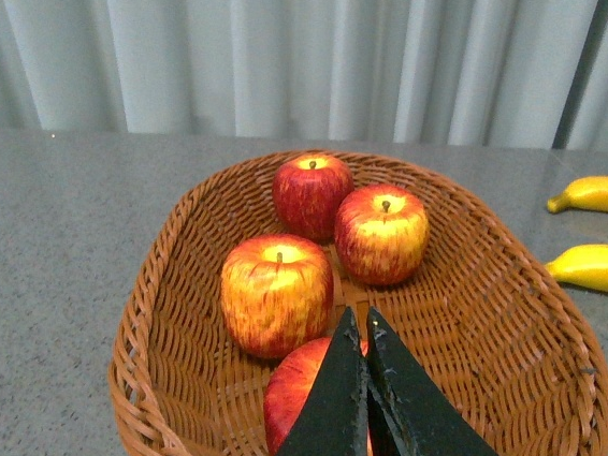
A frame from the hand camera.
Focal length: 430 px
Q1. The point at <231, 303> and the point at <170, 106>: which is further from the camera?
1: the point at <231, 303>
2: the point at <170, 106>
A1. 2

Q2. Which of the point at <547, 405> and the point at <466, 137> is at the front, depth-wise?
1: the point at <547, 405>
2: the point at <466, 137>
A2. 1

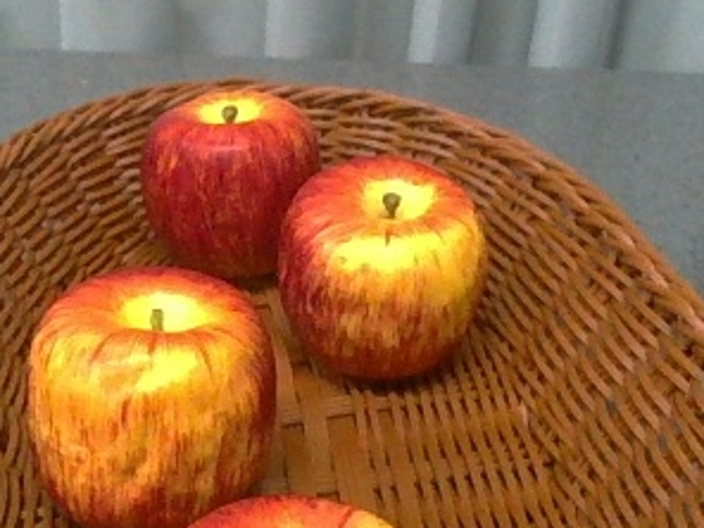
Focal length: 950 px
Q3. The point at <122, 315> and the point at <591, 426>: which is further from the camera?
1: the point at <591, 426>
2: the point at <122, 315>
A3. 1

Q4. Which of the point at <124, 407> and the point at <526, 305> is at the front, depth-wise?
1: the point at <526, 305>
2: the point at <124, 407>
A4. 2

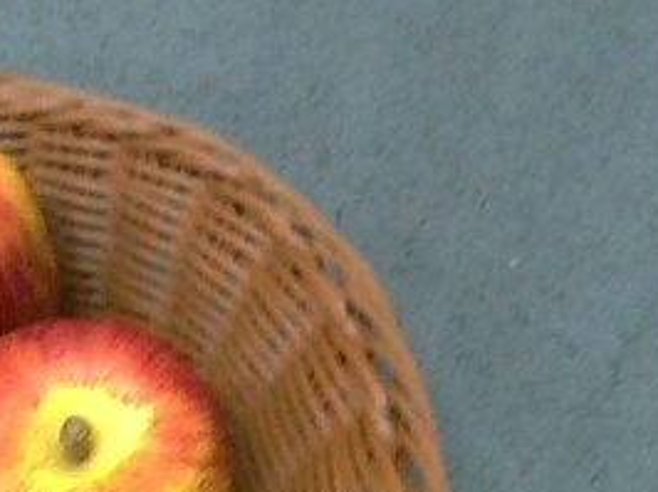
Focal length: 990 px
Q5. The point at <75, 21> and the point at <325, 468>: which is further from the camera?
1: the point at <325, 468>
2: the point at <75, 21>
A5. 2

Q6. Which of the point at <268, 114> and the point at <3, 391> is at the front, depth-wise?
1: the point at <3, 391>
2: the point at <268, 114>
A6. 1

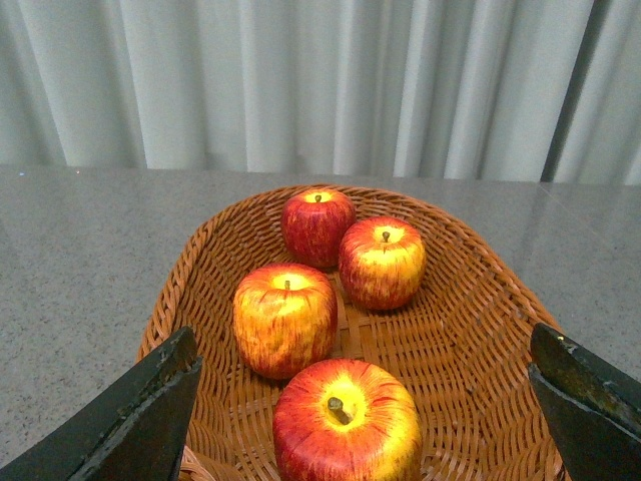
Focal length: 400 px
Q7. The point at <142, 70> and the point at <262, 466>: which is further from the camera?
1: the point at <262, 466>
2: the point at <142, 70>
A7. 2

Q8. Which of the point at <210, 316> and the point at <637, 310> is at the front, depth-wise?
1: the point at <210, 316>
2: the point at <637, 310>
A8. 1

